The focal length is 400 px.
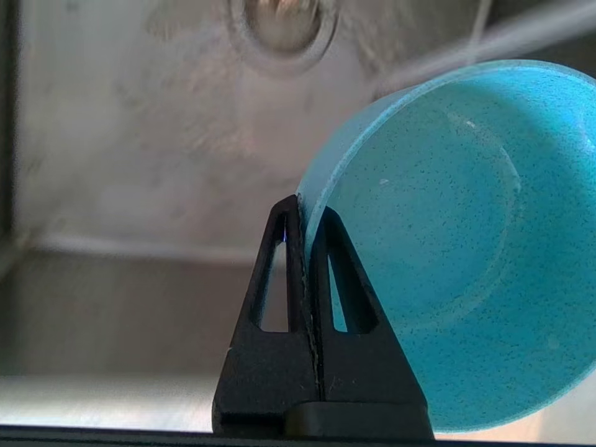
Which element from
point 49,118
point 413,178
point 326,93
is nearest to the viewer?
point 413,178

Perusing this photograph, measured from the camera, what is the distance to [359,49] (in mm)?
469

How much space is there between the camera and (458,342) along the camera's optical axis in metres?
0.161

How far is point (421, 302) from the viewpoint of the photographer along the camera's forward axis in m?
0.173

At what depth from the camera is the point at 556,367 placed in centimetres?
13.8

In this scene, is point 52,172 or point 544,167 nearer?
point 544,167

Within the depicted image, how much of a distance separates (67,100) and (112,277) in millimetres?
174

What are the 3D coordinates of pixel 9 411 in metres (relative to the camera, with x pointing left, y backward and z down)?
(0.162, -0.207, 0.106)

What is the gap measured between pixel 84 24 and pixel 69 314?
262 mm

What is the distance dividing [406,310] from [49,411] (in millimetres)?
205

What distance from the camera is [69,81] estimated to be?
36.1cm

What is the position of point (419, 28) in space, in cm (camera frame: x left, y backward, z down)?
(-14.2, -48.9, -23.0)

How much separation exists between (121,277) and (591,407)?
506 millimetres

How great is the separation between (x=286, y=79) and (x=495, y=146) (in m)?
0.329

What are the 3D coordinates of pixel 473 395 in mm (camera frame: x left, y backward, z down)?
(-58, -140, 58)

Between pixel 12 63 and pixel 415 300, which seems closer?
pixel 415 300

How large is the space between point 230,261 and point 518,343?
0.341 metres

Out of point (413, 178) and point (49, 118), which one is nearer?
point (413, 178)

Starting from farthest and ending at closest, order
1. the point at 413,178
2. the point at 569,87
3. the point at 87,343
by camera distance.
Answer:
the point at 87,343 > the point at 413,178 > the point at 569,87

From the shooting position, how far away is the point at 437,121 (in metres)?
0.153

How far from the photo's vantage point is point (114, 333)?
28.8 cm

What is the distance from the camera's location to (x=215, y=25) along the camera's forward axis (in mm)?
403

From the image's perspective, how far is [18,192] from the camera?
365 mm
